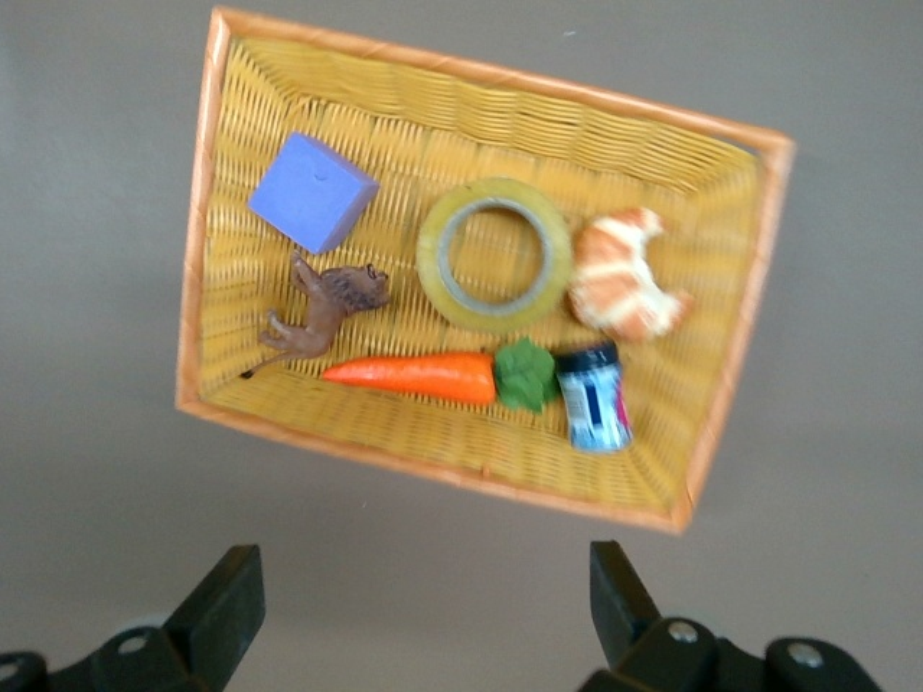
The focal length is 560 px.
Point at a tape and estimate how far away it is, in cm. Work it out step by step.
Location: (492, 193)
Edge pixels: (417, 255), (571, 255)
Size in the image = 571 − 417 = 154 px
Real size ≈ 11.2 cm
Distance from the camera = focal length × real size / size in the image = 560 × 11.2 / 154 = 40.7 cm
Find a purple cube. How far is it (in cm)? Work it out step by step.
Location: (312, 193)
Edge pixels: (286, 234), (339, 155)
Size in the image = √((339 − 286)² + (234 − 155)²) = 95 px
Real size ≈ 6.6 cm
Distance from the camera = focal length × real size / size in the image = 560 × 6.6 / 95 = 38.9 cm
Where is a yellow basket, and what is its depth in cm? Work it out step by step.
Location: (430, 123)
Edge pixels: (191, 214), (749, 336)
Size in the image = √((749 − 191)² + (336 − 214)²) = 571 px
Real size ≈ 39.8 cm
Distance from the camera = focal length × real size / size in the image = 560 × 39.8 / 571 = 39.0 cm
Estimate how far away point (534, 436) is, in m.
0.46
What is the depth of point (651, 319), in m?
0.41
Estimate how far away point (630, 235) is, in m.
0.40
